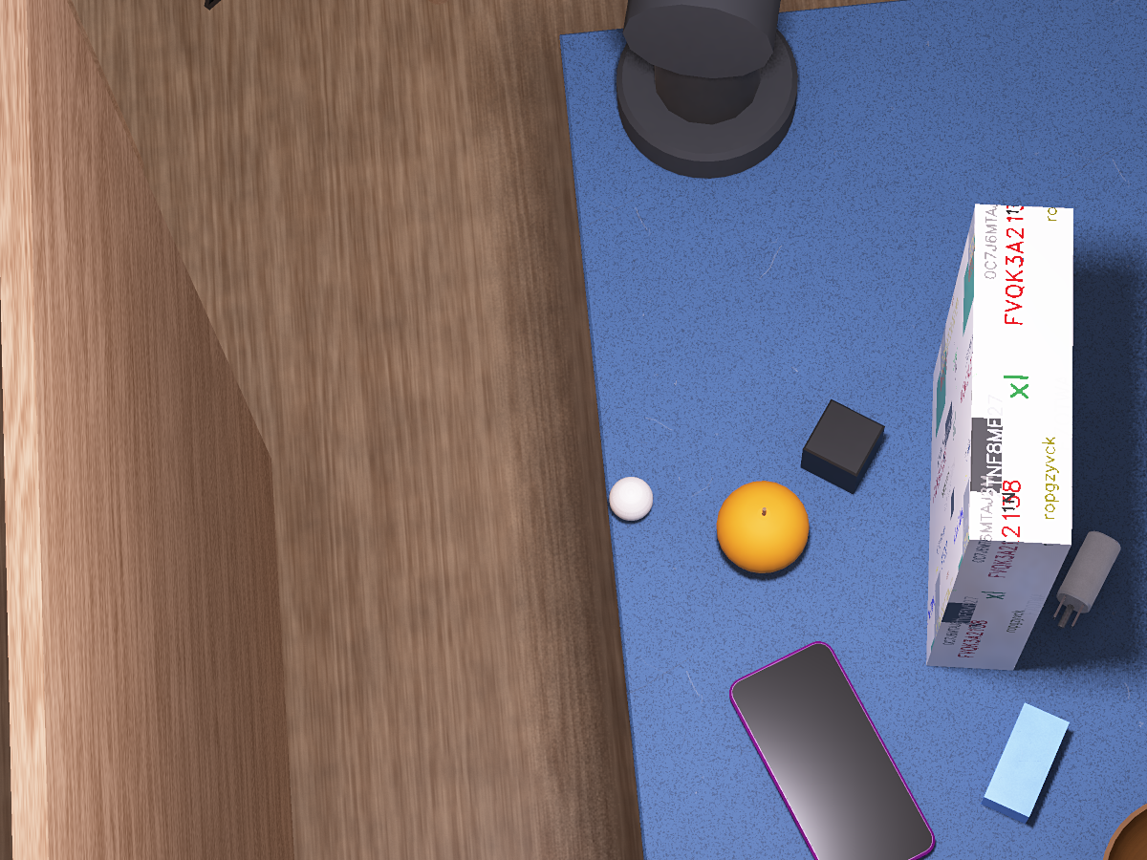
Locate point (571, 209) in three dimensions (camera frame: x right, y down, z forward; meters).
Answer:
(-0.002, -0.230, 2.774)

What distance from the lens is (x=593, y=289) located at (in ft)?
5.969

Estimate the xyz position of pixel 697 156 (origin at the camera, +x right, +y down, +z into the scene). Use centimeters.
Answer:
(8.4, -18.7, 181.3)

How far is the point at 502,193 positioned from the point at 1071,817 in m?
1.267

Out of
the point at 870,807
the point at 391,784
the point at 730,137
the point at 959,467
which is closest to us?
the point at 959,467

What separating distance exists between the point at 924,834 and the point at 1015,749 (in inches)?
3.09

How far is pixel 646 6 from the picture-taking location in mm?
1649

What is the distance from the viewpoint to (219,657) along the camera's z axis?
86.51 inches

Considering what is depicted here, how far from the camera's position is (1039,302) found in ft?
4.942

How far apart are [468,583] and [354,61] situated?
0.596 meters

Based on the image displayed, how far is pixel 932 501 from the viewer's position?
68.48 inches

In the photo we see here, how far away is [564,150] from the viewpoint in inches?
110.15

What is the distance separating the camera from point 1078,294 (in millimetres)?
1804

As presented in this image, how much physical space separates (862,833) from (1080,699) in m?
0.168

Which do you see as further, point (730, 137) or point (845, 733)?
point (730, 137)

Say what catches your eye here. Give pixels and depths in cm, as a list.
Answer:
- cube [842,446]: 173.2 cm
- charger [1087,575]: 170.9 cm

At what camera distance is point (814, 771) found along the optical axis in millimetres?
1692

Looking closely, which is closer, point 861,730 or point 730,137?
point 861,730
